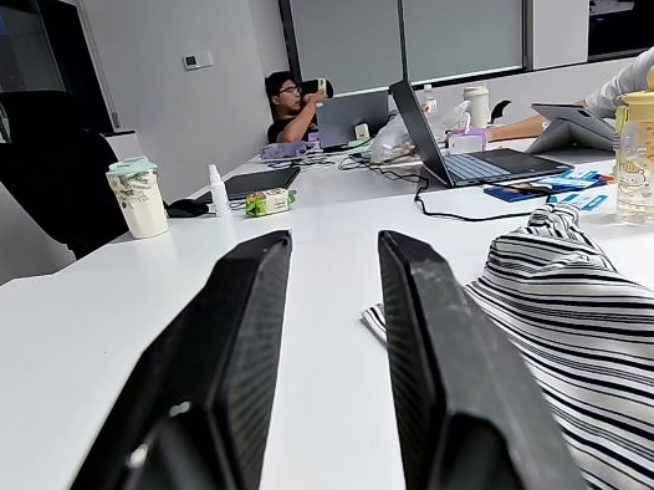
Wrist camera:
Q: If the laptop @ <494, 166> is going to bump into the cup by moving sideways, it has to move which way in the picture, right or left?
A: left
Q: From the camera's view, does putting your hand on the right side of the cup and pushing move the cup toward the laptop?
A: no
Q: If a marble started at the striped cloth @ <637, 377> and rolled straight toward the right edge of the photo, would it cross the photo's centre line?
A: no
